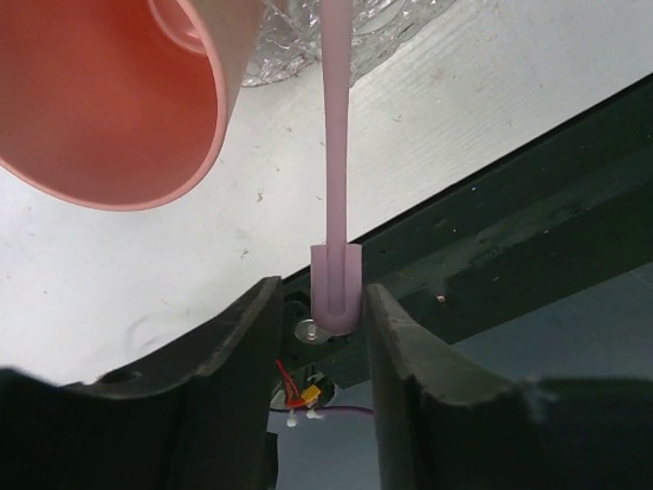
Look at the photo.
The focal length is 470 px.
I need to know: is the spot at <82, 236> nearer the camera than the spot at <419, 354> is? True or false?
False
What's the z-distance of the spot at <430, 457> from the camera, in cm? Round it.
5
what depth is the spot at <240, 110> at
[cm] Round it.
28
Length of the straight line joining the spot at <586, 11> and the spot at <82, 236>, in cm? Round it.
35
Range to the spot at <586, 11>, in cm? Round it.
23
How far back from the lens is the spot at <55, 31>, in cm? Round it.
17
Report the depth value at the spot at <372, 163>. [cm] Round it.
29
